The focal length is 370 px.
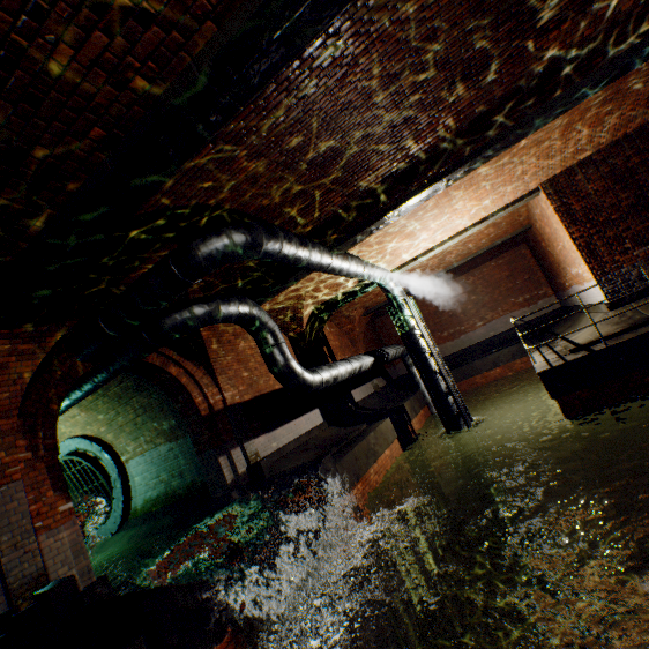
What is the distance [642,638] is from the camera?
6.79 meters

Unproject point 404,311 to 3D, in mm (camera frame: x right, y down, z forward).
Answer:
(2675, -433, 12256)

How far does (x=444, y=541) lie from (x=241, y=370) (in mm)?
8379

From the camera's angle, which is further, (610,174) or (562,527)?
(562,527)

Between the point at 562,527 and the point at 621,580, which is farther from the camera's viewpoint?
the point at 562,527

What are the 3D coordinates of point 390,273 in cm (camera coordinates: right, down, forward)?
(219, -167, 1211)

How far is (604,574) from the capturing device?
8320 millimetres

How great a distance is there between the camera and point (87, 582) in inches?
226

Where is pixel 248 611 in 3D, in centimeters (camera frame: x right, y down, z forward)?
(-107, 409, 520)

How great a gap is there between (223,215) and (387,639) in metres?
8.68

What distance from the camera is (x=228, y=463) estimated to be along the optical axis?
29.6 feet

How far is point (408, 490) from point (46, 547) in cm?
897

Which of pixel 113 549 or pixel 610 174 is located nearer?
pixel 610 174

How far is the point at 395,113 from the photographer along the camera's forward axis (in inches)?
210

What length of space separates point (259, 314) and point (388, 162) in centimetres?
398

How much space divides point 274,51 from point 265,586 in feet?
23.0

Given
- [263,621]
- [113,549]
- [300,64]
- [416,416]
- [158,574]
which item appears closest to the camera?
[300,64]

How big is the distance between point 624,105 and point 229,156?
373 inches

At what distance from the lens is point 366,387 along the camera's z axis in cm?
1774

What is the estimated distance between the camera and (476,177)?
29.2 feet

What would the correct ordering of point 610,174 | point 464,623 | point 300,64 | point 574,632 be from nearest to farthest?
point 300,64
point 574,632
point 464,623
point 610,174

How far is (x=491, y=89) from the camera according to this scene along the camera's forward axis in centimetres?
560

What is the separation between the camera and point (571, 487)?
12540 mm
